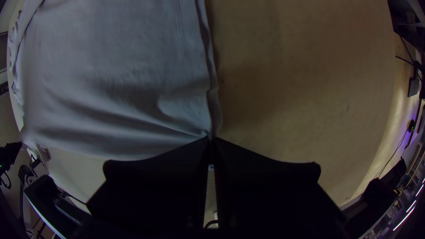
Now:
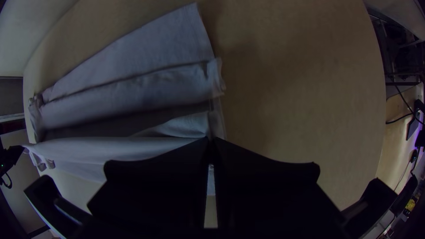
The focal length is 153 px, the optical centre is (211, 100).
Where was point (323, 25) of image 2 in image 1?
out of view
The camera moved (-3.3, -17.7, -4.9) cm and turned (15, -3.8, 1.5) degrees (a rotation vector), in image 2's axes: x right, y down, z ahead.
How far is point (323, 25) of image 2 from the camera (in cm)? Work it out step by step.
In image 1: out of view, so can't triangulate
Depth ~ 14.2 cm
